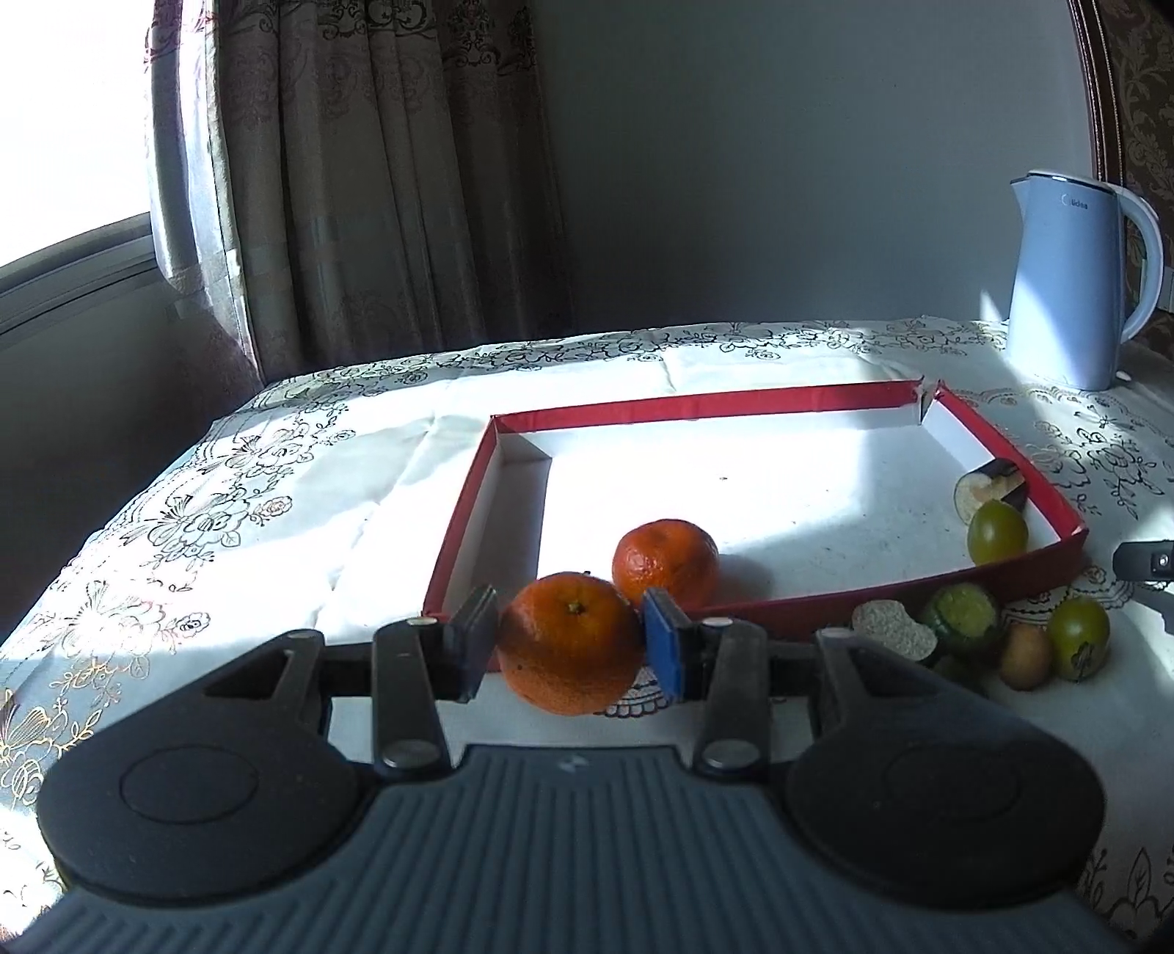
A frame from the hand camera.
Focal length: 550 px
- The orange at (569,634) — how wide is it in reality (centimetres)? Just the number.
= 3.8
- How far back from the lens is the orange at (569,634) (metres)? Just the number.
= 0.130
